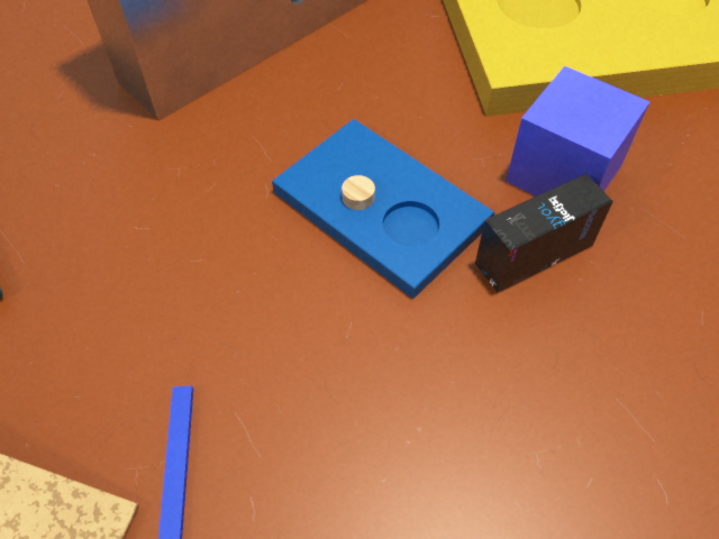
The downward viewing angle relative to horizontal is 56°.
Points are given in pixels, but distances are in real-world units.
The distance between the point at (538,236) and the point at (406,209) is 0.07 m.
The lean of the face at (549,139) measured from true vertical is 0°.
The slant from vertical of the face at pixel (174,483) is 90°.
